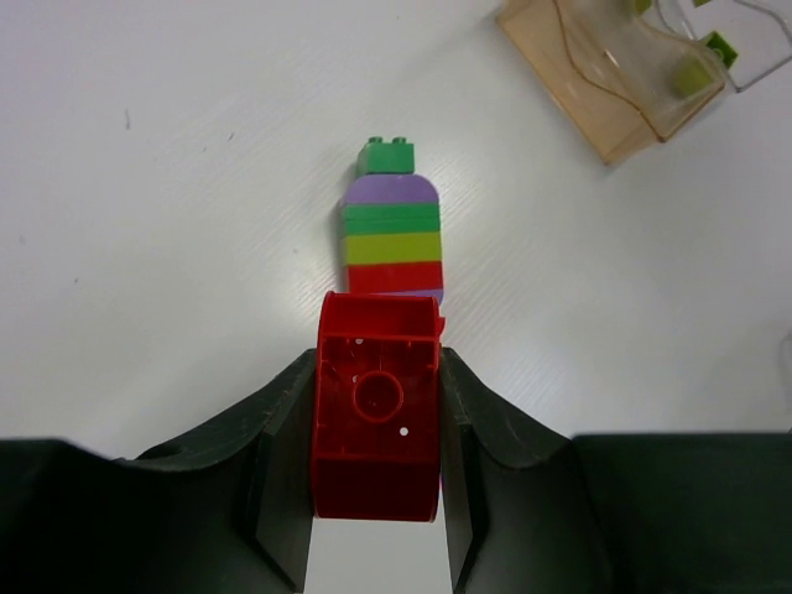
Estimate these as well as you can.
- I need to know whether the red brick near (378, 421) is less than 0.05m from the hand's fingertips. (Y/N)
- Y
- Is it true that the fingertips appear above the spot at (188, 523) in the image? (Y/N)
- Y
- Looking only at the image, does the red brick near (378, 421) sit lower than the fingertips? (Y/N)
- Y
